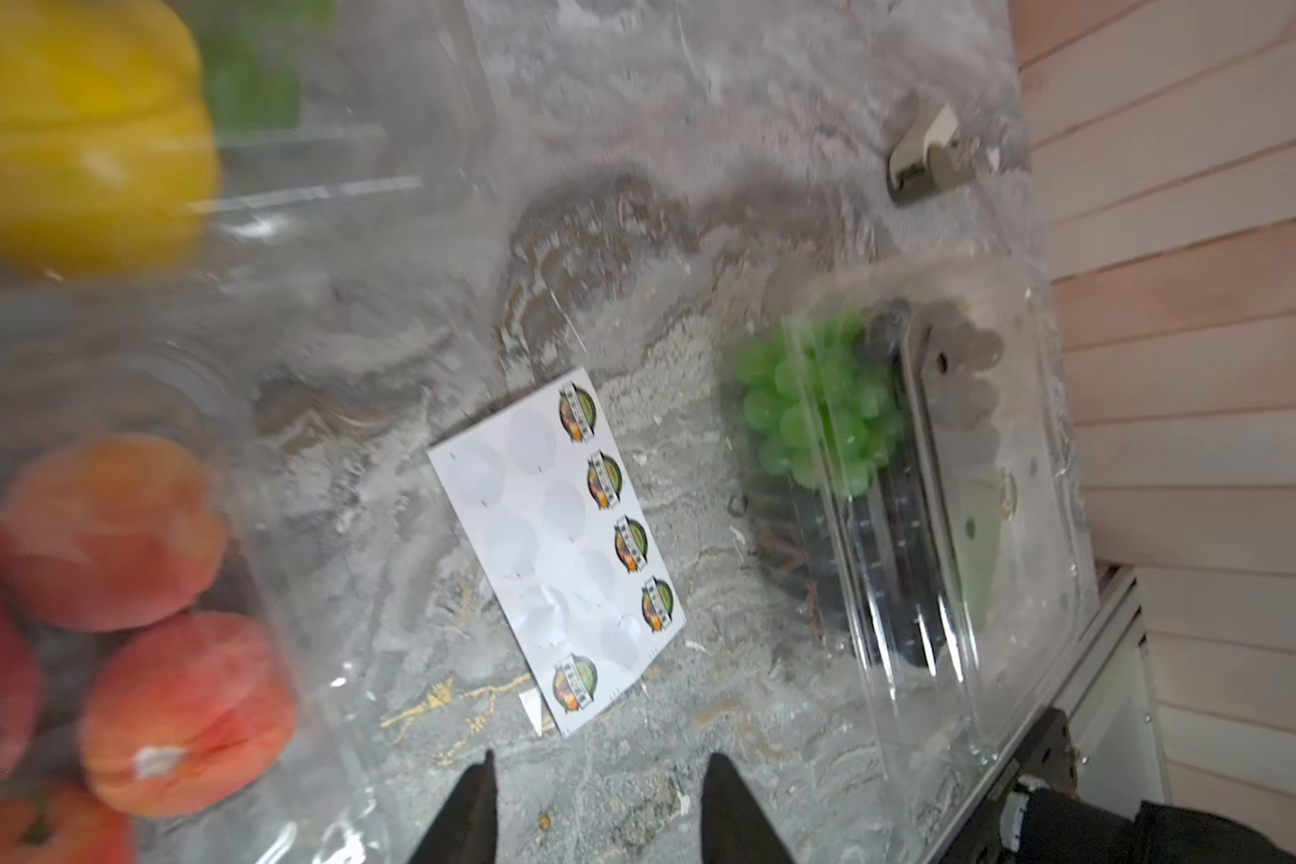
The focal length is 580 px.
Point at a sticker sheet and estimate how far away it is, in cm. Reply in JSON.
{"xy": [561, 545], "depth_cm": 22.6}
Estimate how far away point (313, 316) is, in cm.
18.4
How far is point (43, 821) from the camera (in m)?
0.122
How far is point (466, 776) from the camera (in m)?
0.087
